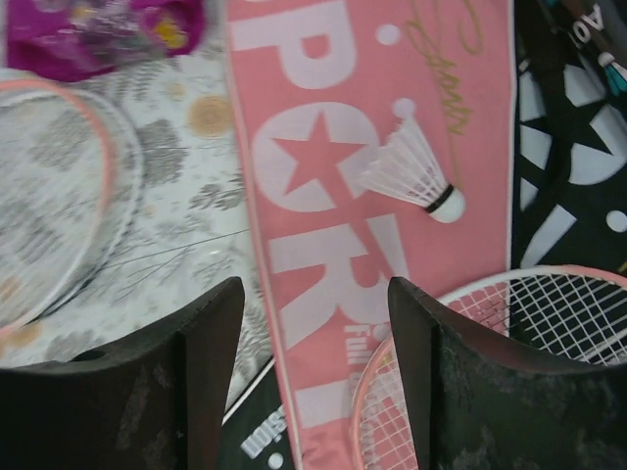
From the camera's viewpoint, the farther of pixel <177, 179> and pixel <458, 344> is pixel <177, 179>.
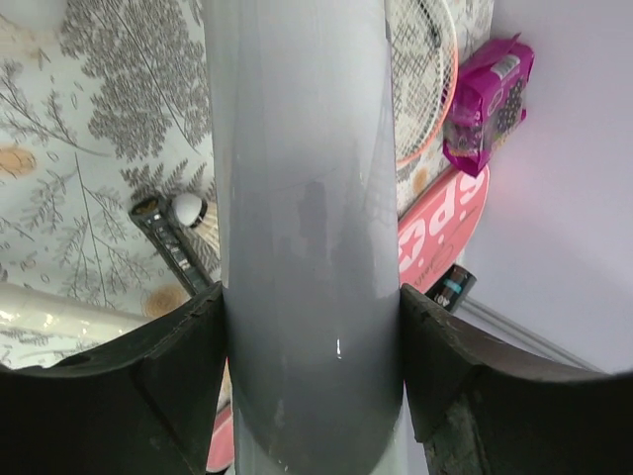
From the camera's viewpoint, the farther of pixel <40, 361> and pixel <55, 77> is pixel <40, 361>.
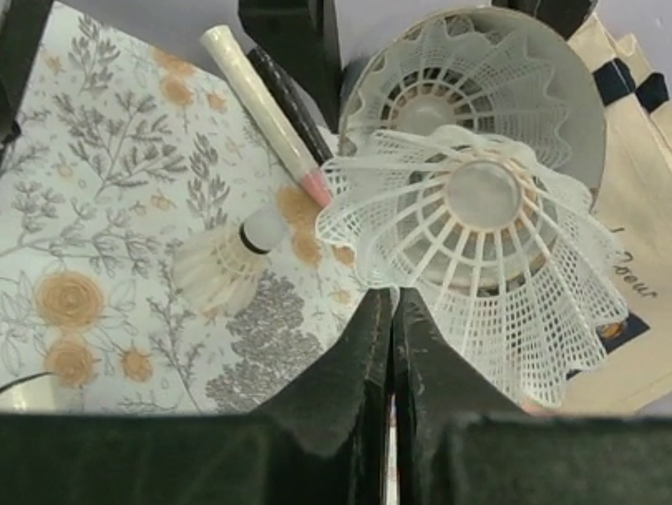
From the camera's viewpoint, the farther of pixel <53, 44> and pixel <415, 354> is pixel <53, 44>.
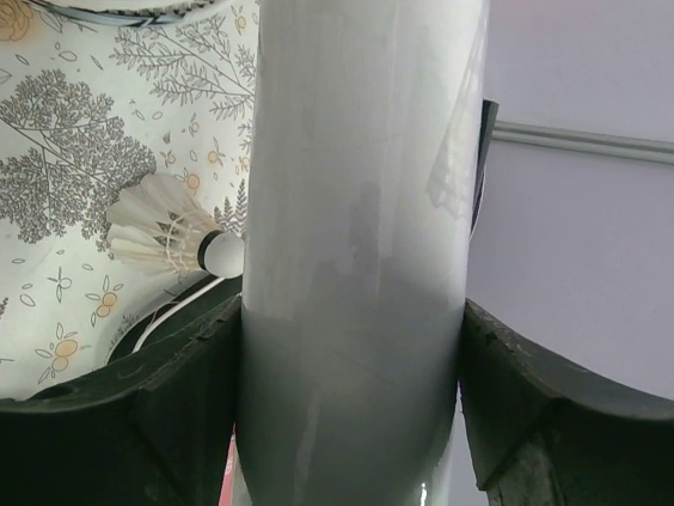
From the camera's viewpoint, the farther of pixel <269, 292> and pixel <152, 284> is pixel <152, 284>.
